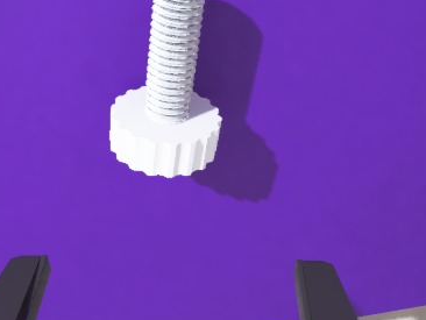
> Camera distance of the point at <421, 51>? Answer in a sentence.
The point at <421, 51> lies at roughly 245 millimeters from the camera.
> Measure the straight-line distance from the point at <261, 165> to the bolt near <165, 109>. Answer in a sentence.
The actual distance between the point at <261, 165> and the bolt near <165, 109> is close to 79 millimeters.
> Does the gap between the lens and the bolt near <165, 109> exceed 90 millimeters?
yes
